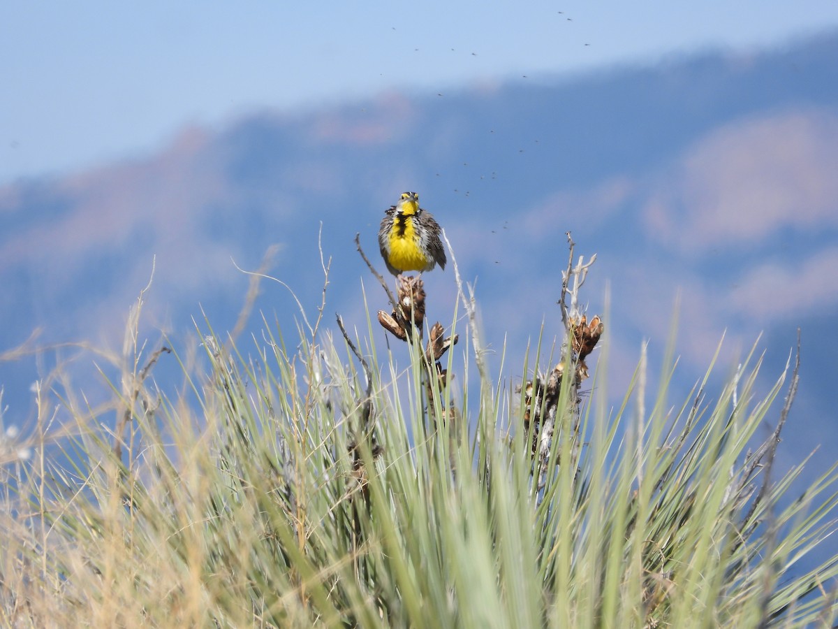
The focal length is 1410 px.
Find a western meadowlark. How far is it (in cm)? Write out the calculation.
Location: (410, 237)
Edge pixels: (402, 193), (418, 270)
Size in pixels = sqrt((418 - 402)**2 + (270 - 193)**2) = 79 px
True size ~ 15.5 cm
Depth = focal length * true size / size in pixels = 1410 * 15.5 / 79 = 276.6 cm
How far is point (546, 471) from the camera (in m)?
1.83
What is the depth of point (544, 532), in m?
1.77
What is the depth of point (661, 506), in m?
1.83
